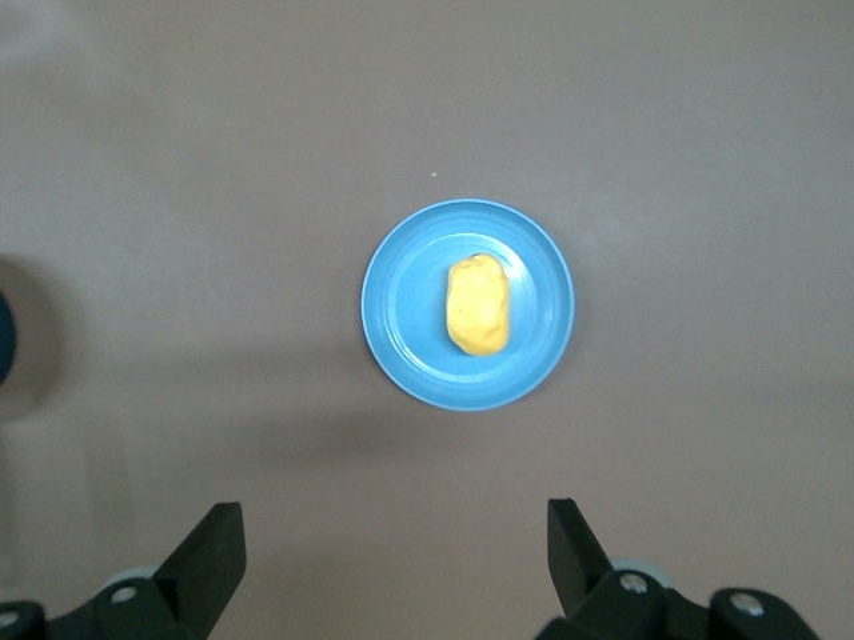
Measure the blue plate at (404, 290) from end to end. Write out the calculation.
Physical span ~ 19.8 cm
Opposite edges: (362, 304), (574, 304)
Apparent span = 574 - 362 = 212 px
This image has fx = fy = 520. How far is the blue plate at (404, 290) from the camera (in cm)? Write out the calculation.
Depth = focal length * physical span / apparent span = 520 * 19.8 / 212 = 48.6 cm
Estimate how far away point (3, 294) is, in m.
0.53
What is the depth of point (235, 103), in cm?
49.9
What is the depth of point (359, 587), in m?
0.53
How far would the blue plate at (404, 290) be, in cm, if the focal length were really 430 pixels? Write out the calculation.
Depth = focal length * physical span / apparent span = 430 * 19.8 / 212 = 40.2 cm
